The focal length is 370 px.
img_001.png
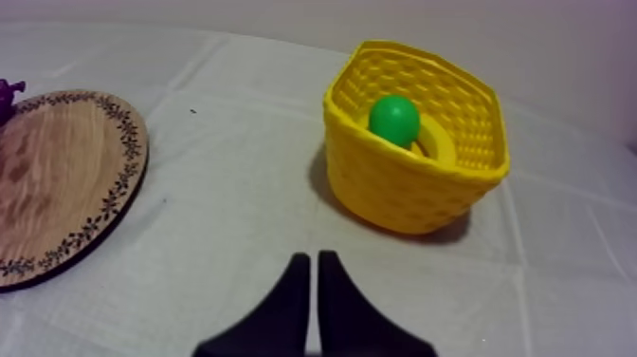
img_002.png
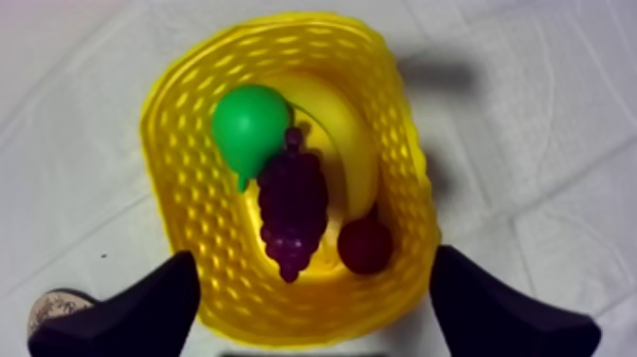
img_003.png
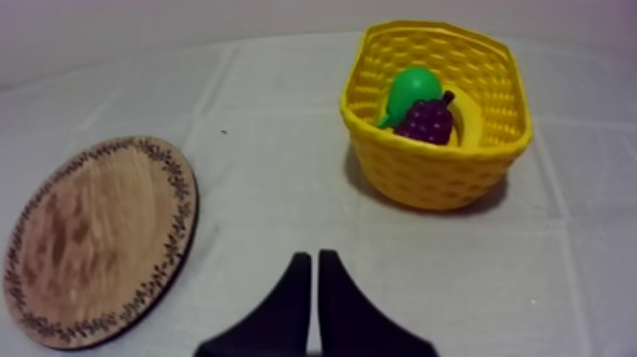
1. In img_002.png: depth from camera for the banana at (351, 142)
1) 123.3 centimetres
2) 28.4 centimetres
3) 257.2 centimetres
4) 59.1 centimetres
2)
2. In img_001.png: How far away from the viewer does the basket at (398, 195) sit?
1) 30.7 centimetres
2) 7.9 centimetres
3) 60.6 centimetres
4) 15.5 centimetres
1)
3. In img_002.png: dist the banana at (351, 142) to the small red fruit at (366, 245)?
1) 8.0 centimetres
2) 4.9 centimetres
1)
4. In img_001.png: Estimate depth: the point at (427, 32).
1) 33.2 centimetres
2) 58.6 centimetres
2)
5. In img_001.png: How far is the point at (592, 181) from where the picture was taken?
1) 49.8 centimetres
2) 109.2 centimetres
1)
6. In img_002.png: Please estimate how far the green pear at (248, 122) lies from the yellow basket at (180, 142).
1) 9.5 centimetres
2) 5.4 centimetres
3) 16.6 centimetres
2)
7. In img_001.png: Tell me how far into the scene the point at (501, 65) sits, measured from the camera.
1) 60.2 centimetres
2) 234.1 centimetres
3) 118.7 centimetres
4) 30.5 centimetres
1)
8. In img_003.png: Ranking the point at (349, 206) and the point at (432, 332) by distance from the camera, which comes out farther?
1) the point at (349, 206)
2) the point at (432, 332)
1)
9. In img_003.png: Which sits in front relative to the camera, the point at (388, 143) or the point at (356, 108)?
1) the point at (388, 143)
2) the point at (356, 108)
1)
